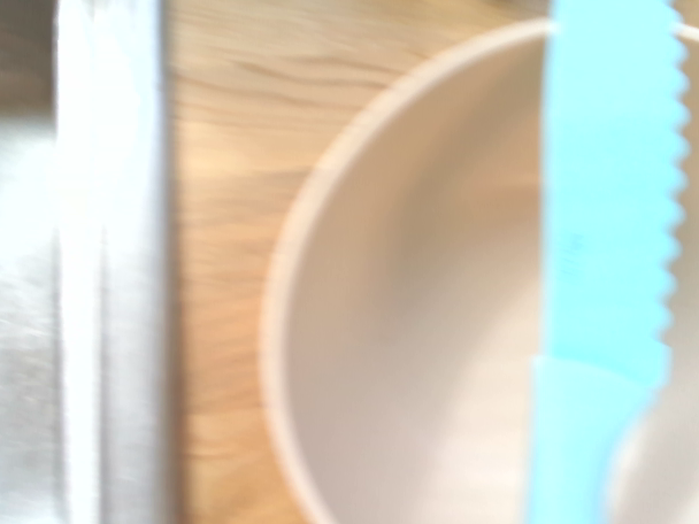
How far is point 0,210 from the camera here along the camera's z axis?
1.522 feet

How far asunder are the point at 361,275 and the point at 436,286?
0.043 m

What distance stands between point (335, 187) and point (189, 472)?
136 millimetres

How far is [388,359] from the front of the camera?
10.14 inches

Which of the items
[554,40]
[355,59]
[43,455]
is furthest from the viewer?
[43,455]

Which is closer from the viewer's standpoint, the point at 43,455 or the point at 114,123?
the point at 114,123

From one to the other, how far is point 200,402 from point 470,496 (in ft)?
0.361

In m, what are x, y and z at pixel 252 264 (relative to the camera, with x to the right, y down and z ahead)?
(-0.039, 0.001, 0.277)

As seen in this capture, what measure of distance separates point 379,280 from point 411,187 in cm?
3.5

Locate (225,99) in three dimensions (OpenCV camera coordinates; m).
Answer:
(-0.050, -0.066, 0.282)

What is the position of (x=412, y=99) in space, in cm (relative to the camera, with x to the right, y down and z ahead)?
(1.8, -4.8, 20.5)

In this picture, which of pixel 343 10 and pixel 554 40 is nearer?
pixel 554 40

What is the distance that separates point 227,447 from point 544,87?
0.574ft

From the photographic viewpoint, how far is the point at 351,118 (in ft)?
0.935

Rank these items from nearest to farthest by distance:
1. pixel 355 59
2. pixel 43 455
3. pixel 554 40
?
pixel 554 40 < pixel 355 59 < pixel 43 455

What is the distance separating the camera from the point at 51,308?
1.520 ft

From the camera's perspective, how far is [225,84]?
282 millimetres

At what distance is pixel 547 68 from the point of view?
220 mm

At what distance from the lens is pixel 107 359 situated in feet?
0.875

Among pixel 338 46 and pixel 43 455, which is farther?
pixel 43 455

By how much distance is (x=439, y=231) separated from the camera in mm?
266

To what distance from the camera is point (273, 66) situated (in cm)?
28.5

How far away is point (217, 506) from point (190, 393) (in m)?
0.044
